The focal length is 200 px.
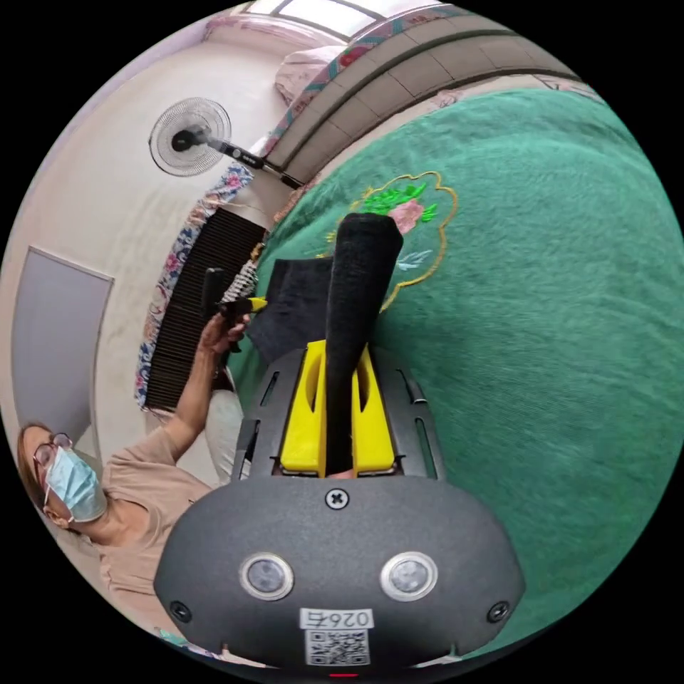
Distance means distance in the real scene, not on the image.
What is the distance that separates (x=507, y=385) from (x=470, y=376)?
0.037m

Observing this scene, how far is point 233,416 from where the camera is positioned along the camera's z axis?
2.112 feet

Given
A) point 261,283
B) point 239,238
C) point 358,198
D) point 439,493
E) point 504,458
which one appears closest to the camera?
point 439,493

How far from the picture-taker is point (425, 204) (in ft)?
0.850

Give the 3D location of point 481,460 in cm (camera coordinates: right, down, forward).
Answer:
(11.9, 9.9, 13.7)

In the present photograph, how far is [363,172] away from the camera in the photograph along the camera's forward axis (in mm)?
449

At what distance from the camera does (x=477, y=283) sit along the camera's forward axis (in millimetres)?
179

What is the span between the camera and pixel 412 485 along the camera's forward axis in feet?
0.156

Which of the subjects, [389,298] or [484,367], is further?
[389,298]

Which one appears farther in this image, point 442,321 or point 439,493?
point 442,321

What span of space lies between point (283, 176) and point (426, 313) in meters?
1.858

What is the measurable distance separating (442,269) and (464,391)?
14.5 cm

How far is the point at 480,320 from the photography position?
0.559 feet

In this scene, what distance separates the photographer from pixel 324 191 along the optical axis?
0.647 m

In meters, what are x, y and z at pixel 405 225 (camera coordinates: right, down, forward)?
(0.099, -0.202, 0.288)

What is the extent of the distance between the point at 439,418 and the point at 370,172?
0.597m

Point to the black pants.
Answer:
(360, 270)

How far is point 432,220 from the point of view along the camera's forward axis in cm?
24.4
